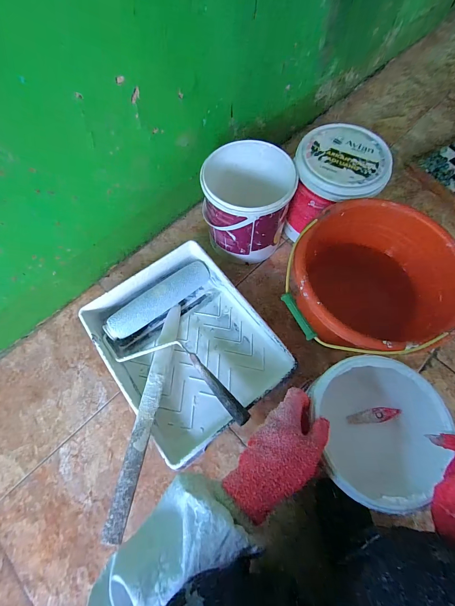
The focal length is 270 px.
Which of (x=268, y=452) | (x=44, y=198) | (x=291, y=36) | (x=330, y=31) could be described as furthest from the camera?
(x=330, y=31)

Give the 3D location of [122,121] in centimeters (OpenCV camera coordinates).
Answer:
(-17.0, -29.3, 44.2)

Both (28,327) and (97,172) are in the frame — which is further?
(28,327)

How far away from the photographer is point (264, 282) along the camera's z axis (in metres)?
0.638

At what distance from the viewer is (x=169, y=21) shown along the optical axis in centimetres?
39.2

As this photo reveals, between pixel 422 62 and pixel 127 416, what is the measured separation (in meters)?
1.446

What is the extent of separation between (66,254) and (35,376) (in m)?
0.261

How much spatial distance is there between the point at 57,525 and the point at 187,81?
2.624 feet

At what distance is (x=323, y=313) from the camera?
0.405 metres

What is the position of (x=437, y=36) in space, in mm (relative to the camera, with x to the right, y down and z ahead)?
(775, -983, 1005)

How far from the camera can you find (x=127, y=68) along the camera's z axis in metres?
0.396

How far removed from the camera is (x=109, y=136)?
442 millimetres

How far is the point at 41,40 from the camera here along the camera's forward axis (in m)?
0.318

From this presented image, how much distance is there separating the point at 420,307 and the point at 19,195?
2.201 ft

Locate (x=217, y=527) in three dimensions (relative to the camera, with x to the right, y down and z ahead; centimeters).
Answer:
(-0.9, 20.3, 24.7)

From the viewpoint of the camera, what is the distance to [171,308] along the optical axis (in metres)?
0.594

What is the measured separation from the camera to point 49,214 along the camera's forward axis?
1.484 ft

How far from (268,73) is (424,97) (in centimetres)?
61.4

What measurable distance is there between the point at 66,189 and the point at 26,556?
23.95 inches

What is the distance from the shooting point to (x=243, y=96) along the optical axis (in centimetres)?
59.1

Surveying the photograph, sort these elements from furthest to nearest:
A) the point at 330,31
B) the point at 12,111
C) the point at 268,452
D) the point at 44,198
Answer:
the point at 330,31 → the point at 44,198 → the point at 12,111 → the point at 268,452

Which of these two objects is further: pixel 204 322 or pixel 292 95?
pixel 292 95

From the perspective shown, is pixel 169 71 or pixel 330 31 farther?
pixel 330 31
